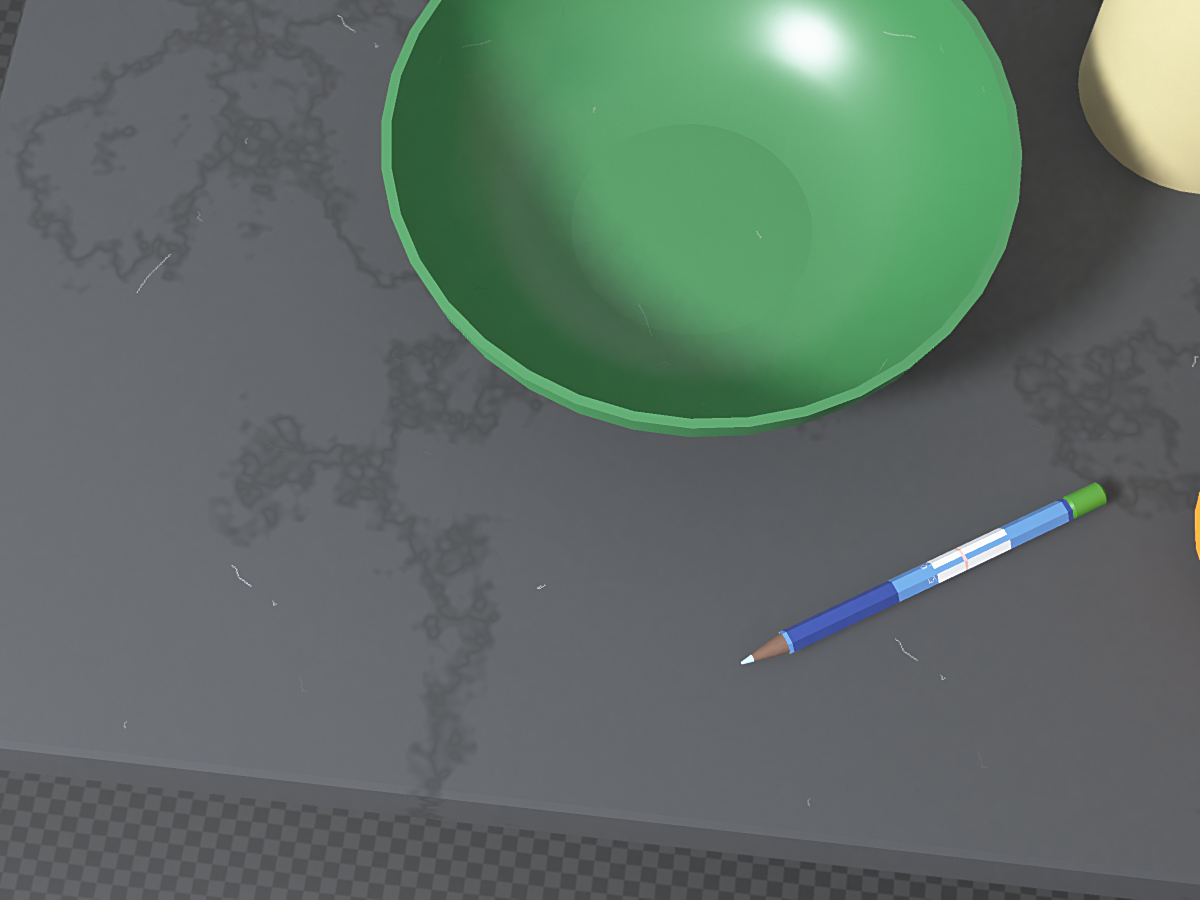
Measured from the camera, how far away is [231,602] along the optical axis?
2.159 feet

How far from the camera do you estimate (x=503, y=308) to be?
2.226ft

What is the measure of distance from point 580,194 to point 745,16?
0.268 ft

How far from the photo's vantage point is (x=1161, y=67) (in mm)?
675

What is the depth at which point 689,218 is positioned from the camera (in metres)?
0.709

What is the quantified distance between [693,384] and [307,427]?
12.1 centimetres

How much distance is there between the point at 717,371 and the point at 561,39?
125mm

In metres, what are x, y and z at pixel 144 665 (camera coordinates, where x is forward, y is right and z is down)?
(0.649, -0.135, 0.064)

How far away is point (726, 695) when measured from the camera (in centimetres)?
64.8

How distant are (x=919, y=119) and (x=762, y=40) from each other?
0.061 metres

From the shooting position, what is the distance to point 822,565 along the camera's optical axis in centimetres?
66.6

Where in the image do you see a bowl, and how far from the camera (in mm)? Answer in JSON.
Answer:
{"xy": [702, 196], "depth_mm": 713}

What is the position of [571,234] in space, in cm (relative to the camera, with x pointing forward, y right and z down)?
(70.6, -0.9, -7.0)

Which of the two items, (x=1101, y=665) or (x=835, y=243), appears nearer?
(x=1101, y=665)

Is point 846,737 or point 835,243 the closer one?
point 846,737

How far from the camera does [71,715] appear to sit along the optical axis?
64.3cm

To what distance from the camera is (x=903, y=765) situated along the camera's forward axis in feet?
2.102
